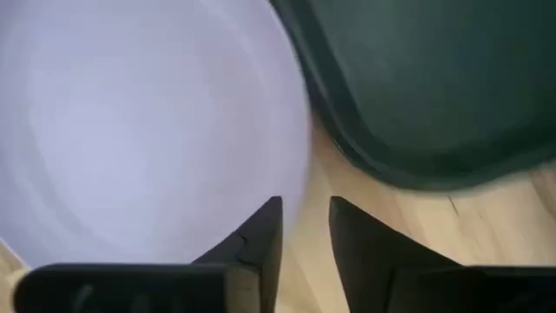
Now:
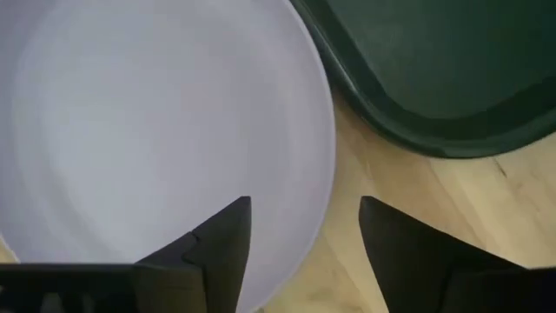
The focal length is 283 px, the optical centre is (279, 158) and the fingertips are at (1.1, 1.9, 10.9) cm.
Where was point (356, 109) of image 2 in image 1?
[331, 132]
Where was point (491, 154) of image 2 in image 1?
[445, 190]
